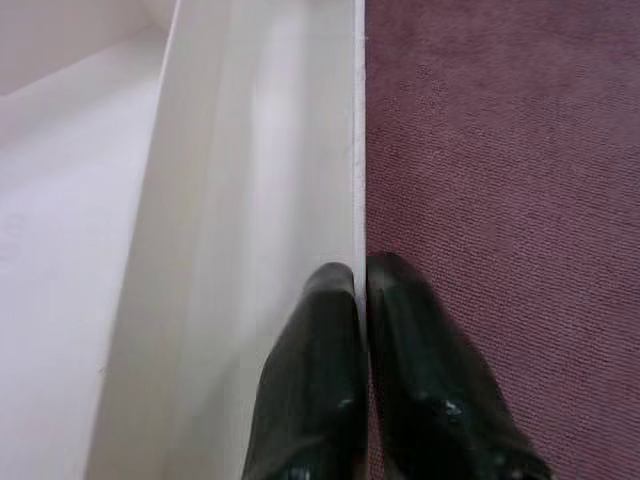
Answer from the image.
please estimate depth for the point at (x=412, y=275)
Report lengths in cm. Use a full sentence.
Seen from the camera, the point at (x=412, y=275) lies at a depth of 7.8 cm.
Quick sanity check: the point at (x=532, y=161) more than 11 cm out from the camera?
yes
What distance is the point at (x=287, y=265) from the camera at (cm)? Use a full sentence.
The point at (x=287, y=265) is at a depth of 15.4 cm.
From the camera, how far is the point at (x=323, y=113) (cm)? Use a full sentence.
The estimated depth of the point at (x=323, y=113) from the camera is 18.3 cm.
